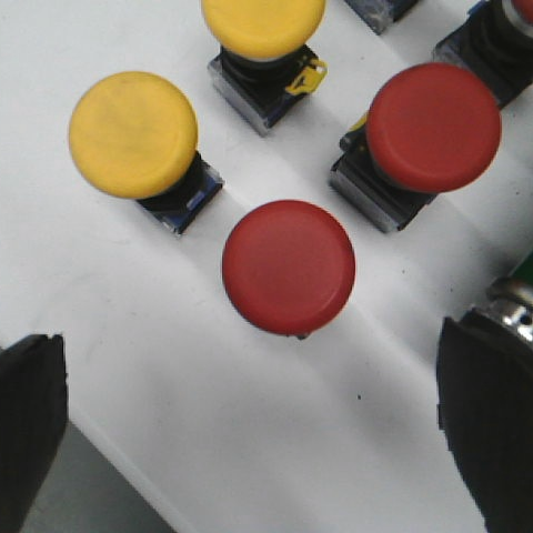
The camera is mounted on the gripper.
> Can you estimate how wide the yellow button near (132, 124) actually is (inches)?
1.5 in.
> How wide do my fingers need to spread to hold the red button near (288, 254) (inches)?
1.5 in.
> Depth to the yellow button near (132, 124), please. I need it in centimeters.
15.9 cm.
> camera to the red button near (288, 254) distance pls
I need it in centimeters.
15.4 cm.
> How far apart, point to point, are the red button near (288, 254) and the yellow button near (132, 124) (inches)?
2.3 in.
